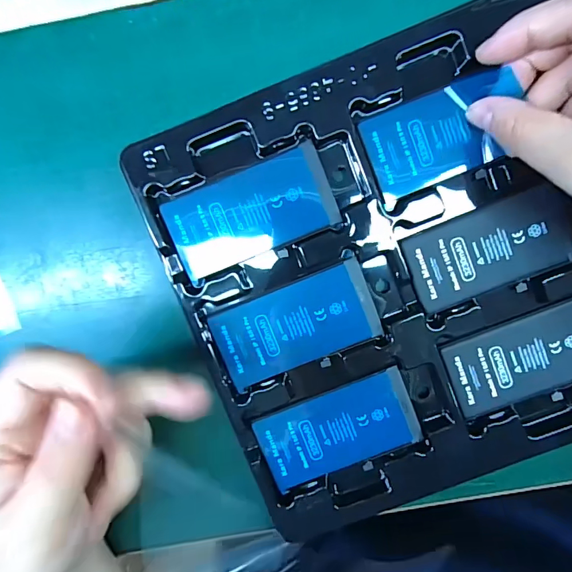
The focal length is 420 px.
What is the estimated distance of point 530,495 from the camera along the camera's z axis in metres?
0.23

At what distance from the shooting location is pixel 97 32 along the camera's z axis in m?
0.22

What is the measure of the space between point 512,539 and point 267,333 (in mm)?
165

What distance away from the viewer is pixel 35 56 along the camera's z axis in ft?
0.73

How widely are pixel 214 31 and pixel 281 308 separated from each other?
0.15 metres

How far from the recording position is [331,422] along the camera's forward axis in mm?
228

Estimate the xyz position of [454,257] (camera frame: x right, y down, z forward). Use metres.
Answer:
(0.088, -0.015, 0.216)

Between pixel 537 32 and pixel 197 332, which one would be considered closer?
pixel 537 32

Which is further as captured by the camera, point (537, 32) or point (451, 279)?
point (451, 279)

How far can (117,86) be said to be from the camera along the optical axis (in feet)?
0.73

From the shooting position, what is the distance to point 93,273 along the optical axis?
0.23 meters

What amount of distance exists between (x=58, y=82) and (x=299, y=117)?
5.12 inches

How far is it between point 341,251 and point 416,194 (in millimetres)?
48

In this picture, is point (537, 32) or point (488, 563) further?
point (488, 563)

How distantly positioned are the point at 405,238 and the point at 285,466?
14.0 cm

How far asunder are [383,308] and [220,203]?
0.10 m

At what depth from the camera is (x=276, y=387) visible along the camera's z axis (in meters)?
0.22

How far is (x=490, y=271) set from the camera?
21.6cm

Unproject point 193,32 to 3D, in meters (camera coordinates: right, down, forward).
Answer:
(-0.048, -0.131, 0.218)

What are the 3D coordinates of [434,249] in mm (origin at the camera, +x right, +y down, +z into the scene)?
(78, -19, 217)

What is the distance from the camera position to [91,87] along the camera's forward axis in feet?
0.73
